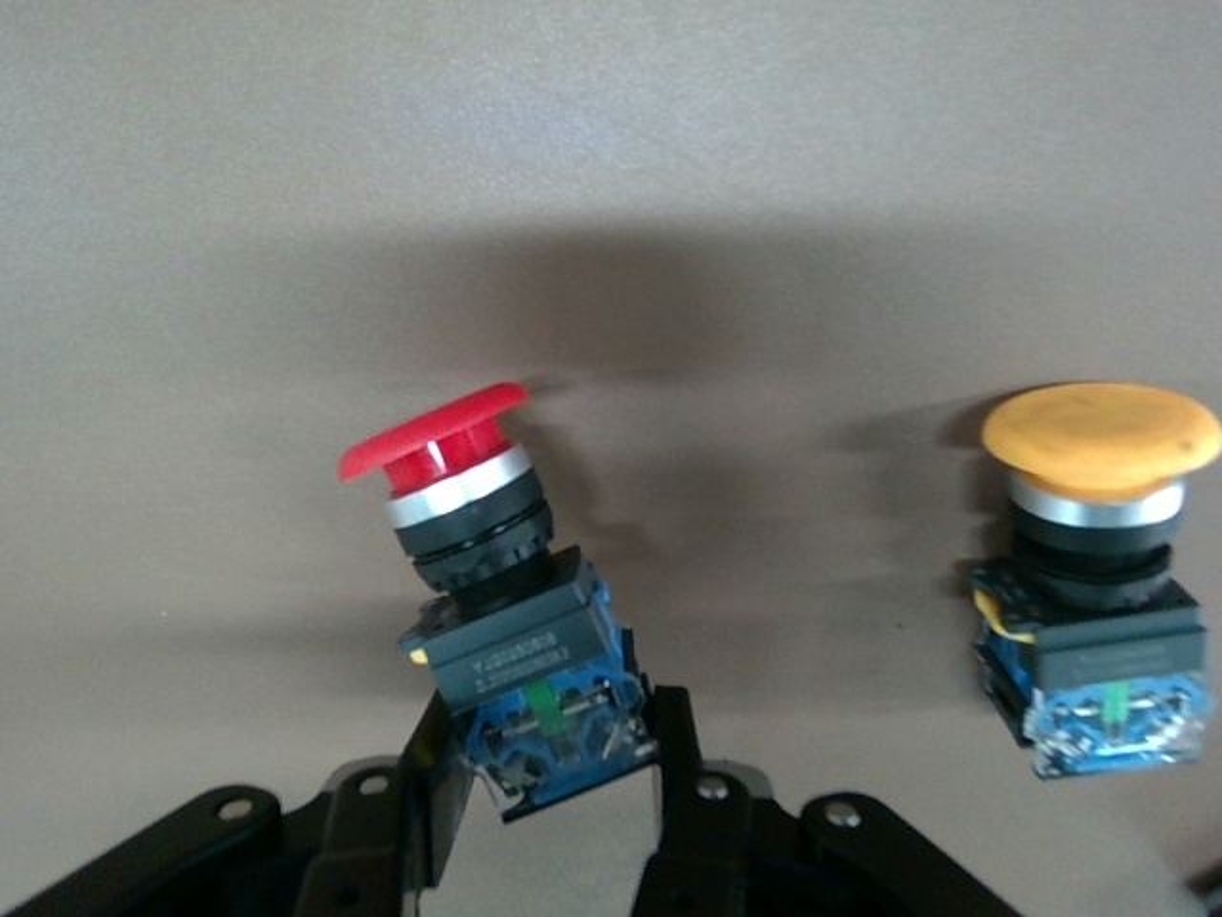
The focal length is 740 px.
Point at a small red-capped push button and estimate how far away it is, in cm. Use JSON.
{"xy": [455, 438], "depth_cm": 13.7}
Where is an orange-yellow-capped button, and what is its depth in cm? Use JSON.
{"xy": [1089, 440], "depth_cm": 13.8}
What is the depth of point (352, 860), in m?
0.094
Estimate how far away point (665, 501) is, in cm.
17.3
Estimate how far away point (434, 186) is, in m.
0.152
